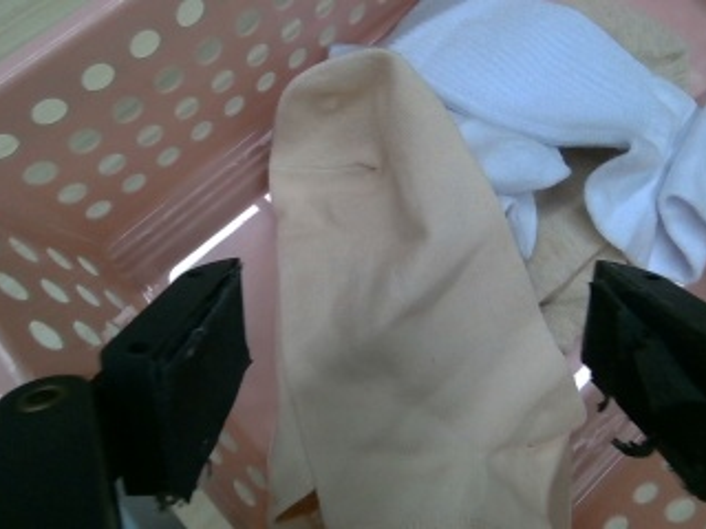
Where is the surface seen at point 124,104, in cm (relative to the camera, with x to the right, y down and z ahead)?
(-6.6, -4.6, 14.1)

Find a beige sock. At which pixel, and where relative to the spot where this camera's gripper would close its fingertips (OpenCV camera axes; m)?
(402, 331), offset (0.001, 0.012, 0.029)

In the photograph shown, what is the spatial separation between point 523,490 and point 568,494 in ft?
0.096

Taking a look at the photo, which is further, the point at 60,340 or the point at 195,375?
the point at 60,340

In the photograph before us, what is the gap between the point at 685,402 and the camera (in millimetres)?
67

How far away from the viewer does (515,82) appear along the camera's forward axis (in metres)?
0.175

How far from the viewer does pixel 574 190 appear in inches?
6.66

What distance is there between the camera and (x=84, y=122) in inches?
5.37

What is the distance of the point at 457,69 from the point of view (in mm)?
175

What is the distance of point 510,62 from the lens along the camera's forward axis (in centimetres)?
17.7

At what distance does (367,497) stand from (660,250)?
139mm

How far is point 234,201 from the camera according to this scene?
19.1 cm

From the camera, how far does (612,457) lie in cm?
17.2

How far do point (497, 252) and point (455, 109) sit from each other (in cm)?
6.0

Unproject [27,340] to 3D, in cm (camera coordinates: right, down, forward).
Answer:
(-7.2, 1.7, 10.8)

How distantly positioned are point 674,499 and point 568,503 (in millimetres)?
32

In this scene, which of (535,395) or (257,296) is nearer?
(535,395)

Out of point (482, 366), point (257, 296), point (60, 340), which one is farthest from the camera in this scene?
point (257, 296)
